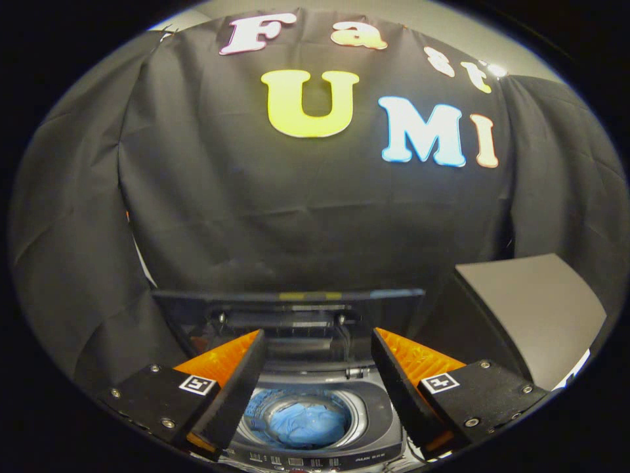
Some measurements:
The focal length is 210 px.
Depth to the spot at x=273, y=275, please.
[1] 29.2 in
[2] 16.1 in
[1]
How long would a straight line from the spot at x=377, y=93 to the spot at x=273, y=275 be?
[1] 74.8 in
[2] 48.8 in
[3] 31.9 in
[3]
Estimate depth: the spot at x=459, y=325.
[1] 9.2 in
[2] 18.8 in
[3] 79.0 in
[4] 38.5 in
[1]
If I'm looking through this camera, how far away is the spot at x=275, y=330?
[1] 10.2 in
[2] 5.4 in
[1]
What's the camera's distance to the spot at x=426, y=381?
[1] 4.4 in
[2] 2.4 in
[2]
